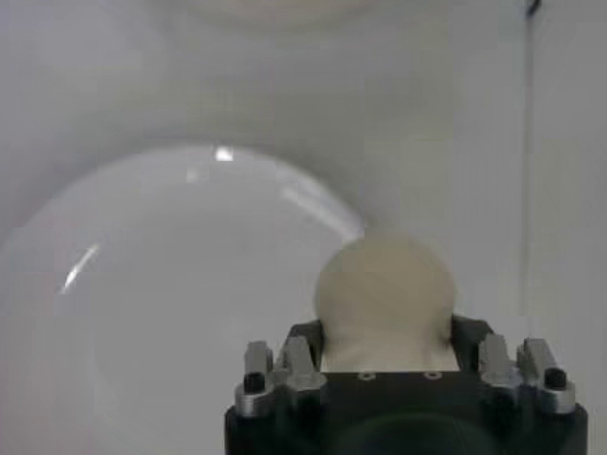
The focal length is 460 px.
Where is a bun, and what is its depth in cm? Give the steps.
Pixel: (385, 294)
Endpoints: (315, 303), (453, 301)
Size in the image = sqrt((453 - 315)**2 + (303 - 301)**2) = 138 px
Actual size ~ 7.0 cm
Depth = focal length * actual size / size in the image = 460 * 7.0 / 138 = 23.3 cm
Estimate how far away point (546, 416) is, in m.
0.146
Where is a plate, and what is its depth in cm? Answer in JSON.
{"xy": [129, 323], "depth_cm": 35.4}
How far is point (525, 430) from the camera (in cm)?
13.9
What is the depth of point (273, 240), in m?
0.395
